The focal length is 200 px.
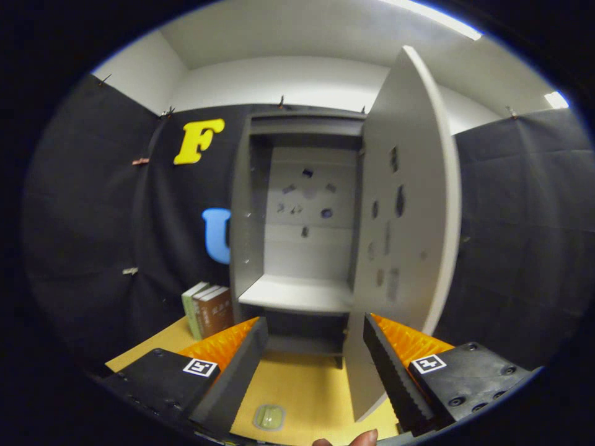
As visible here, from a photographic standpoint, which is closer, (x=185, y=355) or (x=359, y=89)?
(x=185, y=355)

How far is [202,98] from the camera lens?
2.911ft

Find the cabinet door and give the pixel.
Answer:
(408, 204)

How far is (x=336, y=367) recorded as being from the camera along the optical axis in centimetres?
49.5

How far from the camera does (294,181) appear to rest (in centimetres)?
75.9

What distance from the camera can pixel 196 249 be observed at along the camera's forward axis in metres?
0.816

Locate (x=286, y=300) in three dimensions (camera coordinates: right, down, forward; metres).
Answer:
(-0.035, 0.241, 0.516)

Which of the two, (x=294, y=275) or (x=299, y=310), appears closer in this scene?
(x=299, y=310)

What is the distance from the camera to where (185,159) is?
0.822 metres

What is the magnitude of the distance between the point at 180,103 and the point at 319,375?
1662mm

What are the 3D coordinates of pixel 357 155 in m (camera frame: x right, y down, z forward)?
(0.234, -0.313, 0.743)

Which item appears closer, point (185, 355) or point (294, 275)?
point (185, 355)

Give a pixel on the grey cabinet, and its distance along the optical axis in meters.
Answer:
(242, 210), 0.547 meters

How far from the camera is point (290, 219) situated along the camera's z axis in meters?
0.750

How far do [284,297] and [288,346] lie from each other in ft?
0.685

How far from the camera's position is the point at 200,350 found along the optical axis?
0.259 feet

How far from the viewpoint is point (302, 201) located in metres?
0.752

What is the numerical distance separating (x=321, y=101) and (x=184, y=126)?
764mm

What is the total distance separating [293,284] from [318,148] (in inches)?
23.33
